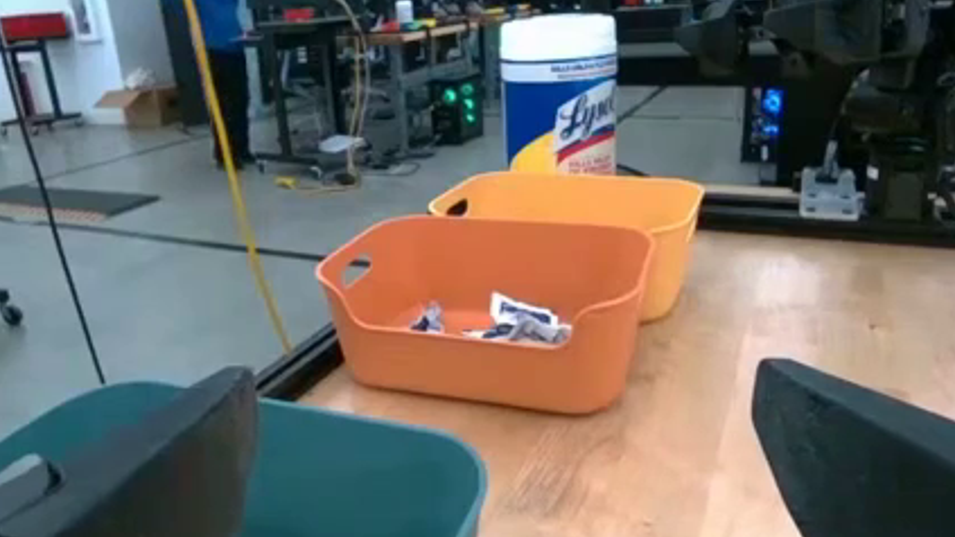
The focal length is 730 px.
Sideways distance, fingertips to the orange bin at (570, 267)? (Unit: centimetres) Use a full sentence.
Lining my fingers up with the orange bin at (570, 267) takes a sideways move of 8.9 cm right.
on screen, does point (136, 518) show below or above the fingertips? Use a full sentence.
In the shot, point (136, 518) is below the fingertips.
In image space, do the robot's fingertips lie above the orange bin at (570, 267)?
No.
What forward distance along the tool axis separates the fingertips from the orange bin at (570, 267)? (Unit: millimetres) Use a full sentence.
The approach-axis offset between the TCP and the orange bin at (570, 267) is 407 mm.
